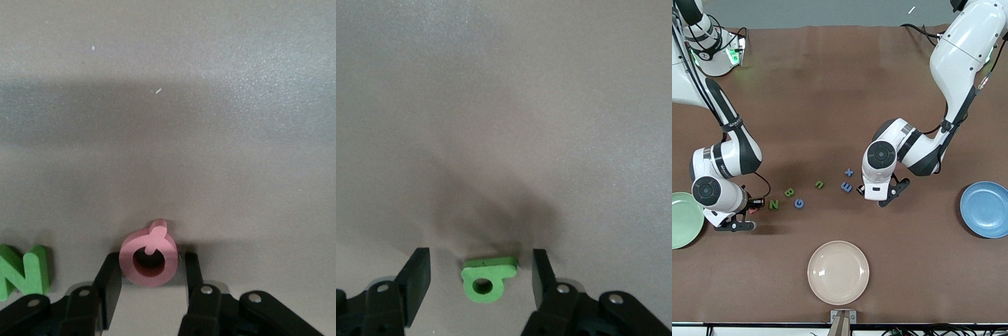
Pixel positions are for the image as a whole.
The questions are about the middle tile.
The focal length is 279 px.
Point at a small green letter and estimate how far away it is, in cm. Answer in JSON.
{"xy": [486, 276], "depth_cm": 15.4}
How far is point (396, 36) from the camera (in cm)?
14.0
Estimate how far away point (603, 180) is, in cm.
14.7
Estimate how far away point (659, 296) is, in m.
0.158
